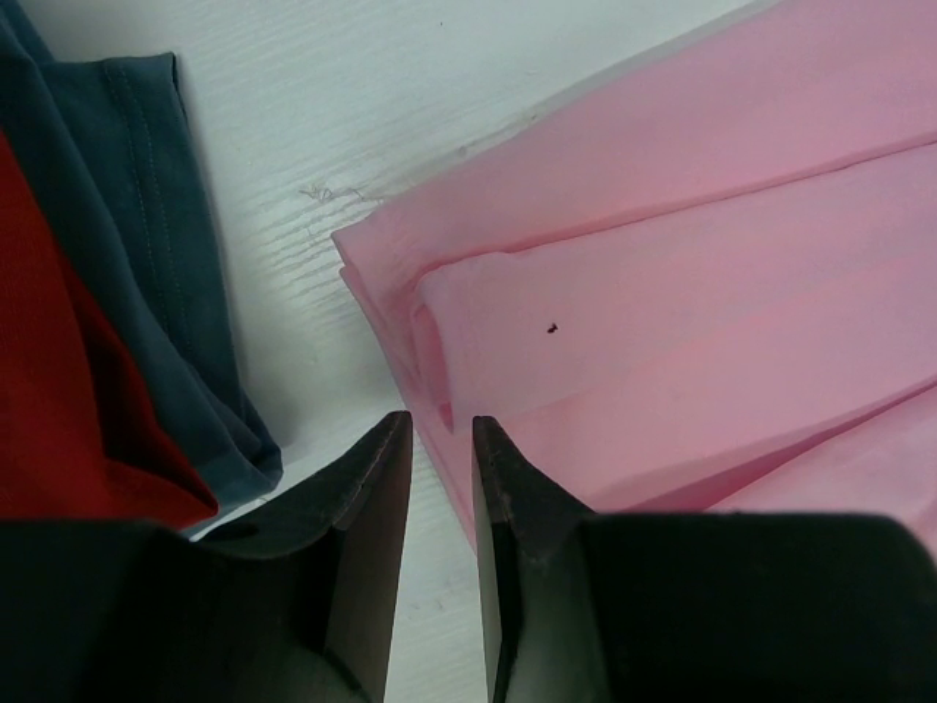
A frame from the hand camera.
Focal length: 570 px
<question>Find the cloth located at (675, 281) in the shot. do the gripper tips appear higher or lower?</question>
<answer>The gripper tips are lower in the shot.</answer>
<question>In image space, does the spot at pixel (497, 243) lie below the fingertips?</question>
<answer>No.</answer>
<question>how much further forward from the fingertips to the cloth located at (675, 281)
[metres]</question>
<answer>Around 0.071 m to go.</answer>
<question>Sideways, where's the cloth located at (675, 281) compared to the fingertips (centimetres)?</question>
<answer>For the cloth located at (675, 281): 8.2 cm right.</answer>
